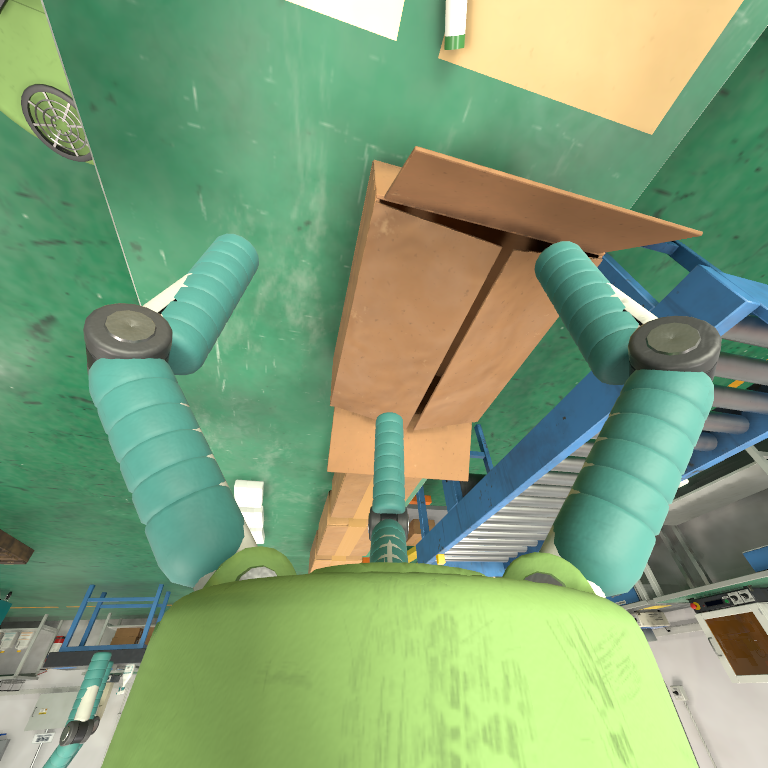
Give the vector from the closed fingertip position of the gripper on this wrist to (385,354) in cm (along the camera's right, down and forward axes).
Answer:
(-0.2, -1.4, 27.9)

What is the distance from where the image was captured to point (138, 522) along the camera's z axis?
9.808ft

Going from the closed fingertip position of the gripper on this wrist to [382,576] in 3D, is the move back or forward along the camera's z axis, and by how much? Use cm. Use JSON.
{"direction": "back", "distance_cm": 9.1}

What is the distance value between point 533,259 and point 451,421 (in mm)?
272

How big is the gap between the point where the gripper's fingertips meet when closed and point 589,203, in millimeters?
197

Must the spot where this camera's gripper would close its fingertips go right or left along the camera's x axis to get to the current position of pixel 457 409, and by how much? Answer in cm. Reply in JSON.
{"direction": "right", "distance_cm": 10.5}

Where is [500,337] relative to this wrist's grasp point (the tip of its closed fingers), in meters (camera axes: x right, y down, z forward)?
(0.132, -0.033, 0.264)

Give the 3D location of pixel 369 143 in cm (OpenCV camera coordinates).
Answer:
(-1.5, -24.7, 34.5)

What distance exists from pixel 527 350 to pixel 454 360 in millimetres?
107

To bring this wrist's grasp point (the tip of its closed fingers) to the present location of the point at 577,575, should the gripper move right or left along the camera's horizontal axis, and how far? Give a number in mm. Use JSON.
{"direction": "right", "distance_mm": 26}

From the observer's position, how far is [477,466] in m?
2.552

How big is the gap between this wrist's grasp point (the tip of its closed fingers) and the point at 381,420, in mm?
53

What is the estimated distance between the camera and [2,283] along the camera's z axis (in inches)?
49.43

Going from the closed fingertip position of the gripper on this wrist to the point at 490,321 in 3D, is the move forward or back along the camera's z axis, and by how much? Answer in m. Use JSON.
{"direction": "forward", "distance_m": 0.236}

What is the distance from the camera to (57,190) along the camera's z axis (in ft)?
3.412

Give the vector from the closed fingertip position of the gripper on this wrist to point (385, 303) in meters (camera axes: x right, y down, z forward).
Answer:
(-0.002, -0.065, 0.230)

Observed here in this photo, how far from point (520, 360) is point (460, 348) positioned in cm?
11.2

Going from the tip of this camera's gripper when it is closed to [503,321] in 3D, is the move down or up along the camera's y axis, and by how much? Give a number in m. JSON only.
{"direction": "up", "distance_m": 0.048}

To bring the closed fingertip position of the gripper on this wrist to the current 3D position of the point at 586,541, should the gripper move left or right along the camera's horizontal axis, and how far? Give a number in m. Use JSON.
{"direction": "right", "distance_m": 0.029}

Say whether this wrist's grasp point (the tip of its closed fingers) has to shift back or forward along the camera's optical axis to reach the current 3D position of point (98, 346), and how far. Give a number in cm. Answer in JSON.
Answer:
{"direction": "back", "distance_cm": 6.8}
